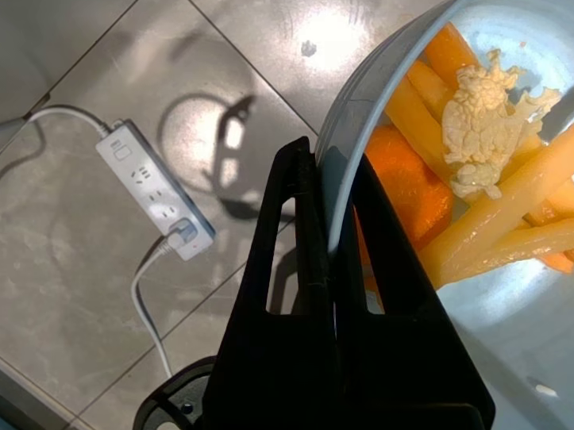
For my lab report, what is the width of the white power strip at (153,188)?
0.061 meters.
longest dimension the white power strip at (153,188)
0.209 meters.
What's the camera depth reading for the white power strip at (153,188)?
0.721 meters.
